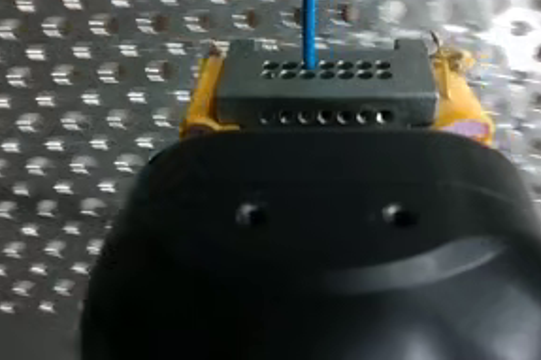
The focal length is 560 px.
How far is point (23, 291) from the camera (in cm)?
27.0
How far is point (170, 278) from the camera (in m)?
0.07
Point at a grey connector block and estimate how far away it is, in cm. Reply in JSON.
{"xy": [370, 89], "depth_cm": 11.8}
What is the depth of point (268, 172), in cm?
8.5
